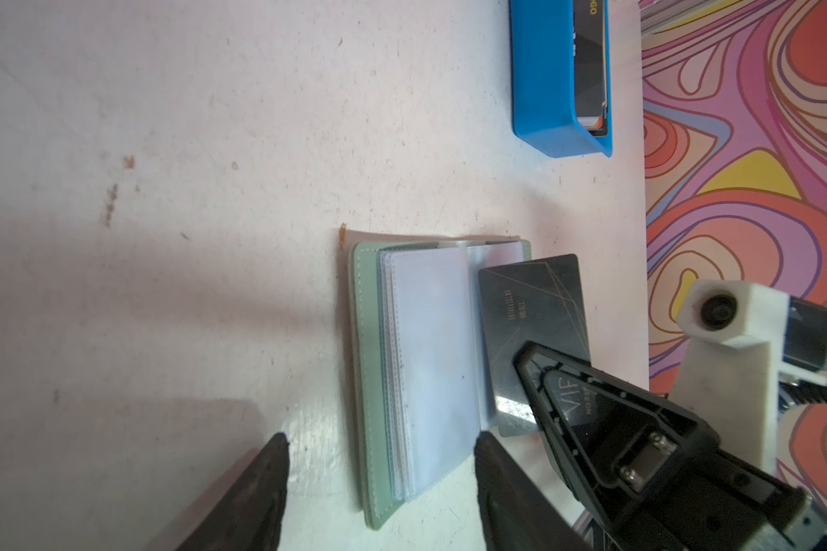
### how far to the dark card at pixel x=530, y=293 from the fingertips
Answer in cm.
Approx. 11.4cm

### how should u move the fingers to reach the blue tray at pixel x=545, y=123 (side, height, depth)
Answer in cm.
Right 10.9cm, up 8.0cm and forward 16.0cm

